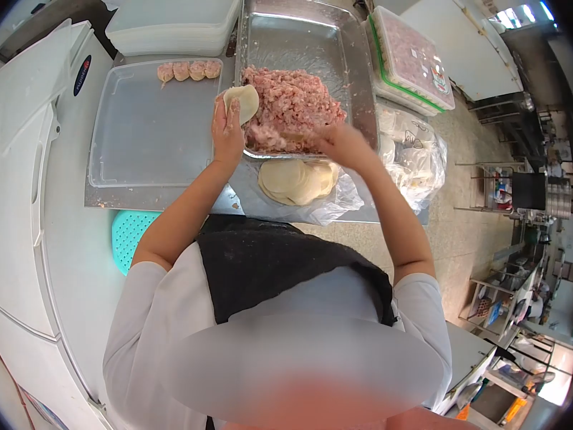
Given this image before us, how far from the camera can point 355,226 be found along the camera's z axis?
1.49 metres

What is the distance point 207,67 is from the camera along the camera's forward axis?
38.8cm

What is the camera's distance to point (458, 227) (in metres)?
1.80

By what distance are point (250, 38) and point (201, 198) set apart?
1.467ft

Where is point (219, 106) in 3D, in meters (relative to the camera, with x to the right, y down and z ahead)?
(-0.107, -0.177, 0.317)

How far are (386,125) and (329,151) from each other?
234mm

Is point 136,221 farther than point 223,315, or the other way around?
point 136,221

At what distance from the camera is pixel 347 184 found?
1.736ft

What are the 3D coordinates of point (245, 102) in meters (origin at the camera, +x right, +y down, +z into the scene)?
(-0.071, -0.201, 0.351)

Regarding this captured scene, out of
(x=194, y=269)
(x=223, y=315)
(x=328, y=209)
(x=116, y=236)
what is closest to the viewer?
(x=223, y=315)

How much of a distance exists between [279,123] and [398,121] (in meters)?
0.32

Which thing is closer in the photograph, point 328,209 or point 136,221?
point 328,209

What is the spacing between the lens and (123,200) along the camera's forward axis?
1.310 feet

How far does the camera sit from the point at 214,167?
348 mm

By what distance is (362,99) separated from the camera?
0.48 meters

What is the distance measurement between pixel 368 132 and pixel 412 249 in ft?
1.02

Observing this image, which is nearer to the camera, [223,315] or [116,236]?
[223,315]

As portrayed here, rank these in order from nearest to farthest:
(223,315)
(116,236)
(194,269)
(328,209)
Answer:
(223,315) < (194,269) < (328,209) < (116,236)

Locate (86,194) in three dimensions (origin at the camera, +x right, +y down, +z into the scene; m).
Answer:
(-0.482, -0.052, 0.367)

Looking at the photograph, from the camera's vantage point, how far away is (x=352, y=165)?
0.34 metres

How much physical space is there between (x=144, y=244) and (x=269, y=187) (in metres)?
0.27

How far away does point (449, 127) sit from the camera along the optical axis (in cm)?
170.2

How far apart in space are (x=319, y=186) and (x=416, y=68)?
1.523 ft
